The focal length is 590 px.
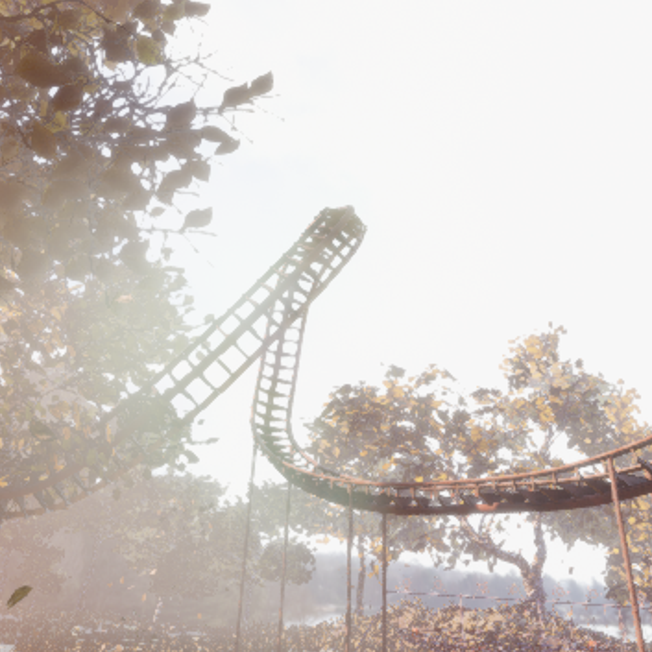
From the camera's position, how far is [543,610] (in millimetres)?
60638

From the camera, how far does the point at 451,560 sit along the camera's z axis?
7180cm

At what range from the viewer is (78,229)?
776 centimetres

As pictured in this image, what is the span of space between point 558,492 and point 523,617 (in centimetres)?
4588

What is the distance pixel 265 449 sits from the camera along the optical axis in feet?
98.2

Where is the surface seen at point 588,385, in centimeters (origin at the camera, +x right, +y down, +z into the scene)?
(2861, 630, 6649)

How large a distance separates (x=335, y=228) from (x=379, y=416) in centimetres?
3380

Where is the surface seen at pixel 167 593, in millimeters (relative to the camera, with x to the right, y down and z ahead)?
(-16752, 27823, 62504)

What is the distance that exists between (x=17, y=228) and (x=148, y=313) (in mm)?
20412

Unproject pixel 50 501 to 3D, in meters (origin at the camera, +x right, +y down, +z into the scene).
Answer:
(-13.03, 8.21, 27.75)

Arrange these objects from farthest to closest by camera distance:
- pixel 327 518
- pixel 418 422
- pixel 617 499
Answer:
pixel 327 518
pixel 418 422
pixel 617 499

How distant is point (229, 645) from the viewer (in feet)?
164

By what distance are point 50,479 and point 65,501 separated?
47.4 inches

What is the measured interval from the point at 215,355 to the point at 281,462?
7.63 meters

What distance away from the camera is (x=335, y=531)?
78.6 m

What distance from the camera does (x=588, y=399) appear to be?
2901 inches

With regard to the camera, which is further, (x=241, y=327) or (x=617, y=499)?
(x=241, y=327)

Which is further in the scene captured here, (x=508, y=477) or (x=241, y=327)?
(x=241, y=327)

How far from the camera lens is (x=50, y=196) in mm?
6984

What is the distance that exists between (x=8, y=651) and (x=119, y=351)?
2766cm

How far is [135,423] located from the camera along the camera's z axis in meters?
22.7

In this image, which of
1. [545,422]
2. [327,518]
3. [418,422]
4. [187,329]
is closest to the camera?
[187,329]

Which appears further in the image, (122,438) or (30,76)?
(122,438)
